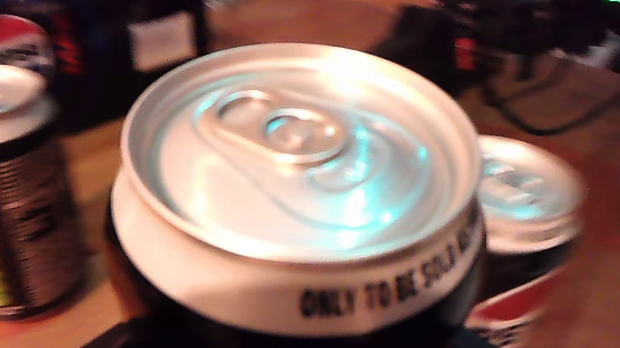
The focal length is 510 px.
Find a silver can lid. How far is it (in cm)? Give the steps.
Location: (282, 152)
Edge pixels: (121, 146), (479, 161)
Apparent size = sqrt((479 - 121)**2 + (161 - 146)**2) = 358 px
Actual size ~ 4.9 cm
Distance from the camera = focal length * actual size / apparent size = 510 * 4.9 / 358 = 7.0 cm
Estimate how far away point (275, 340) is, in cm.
6.2
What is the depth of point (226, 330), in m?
0.062
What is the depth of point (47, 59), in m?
0.369
